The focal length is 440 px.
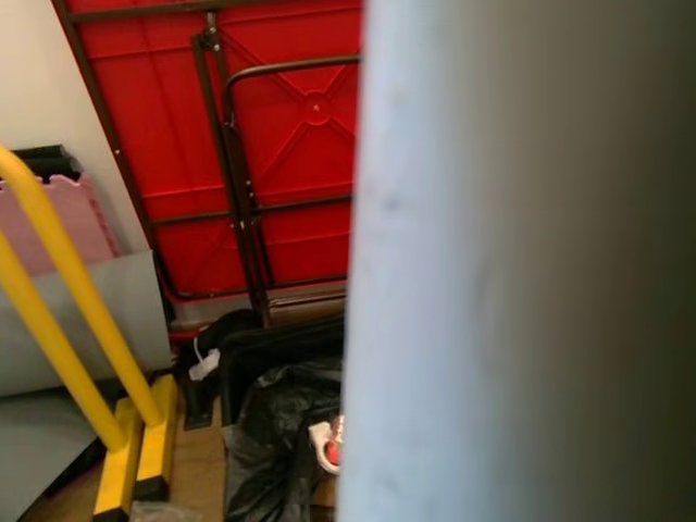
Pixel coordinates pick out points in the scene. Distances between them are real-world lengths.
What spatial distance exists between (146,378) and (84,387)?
0.12m

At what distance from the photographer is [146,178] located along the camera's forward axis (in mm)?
906

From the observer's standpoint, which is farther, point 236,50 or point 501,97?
point 236,50

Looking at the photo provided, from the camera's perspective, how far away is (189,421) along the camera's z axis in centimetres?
90.6

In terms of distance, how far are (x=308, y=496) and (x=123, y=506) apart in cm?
39.5

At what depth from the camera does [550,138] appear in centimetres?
5.2

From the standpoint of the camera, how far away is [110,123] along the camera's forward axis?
85.9 centimetres

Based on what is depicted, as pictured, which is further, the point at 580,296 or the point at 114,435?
the point at 114,435

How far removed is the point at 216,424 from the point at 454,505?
36.09 inches

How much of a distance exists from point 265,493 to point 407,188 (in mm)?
847

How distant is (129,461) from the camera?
0.89 m

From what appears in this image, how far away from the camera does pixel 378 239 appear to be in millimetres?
58

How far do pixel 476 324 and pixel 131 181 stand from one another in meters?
0.98

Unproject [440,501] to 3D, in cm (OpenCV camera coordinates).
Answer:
(1.3, 3.4, 6.2)

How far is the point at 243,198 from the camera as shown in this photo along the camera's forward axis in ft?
2.90

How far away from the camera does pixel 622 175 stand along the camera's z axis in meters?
0.05

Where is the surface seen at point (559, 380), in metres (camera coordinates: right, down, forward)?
(0.026, 0.015, 0.053)

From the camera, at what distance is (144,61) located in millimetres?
810

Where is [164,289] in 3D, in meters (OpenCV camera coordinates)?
(-0.409, 0.071, 0.975)

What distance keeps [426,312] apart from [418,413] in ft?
0.05

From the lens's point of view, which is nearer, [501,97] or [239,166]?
[501,97]
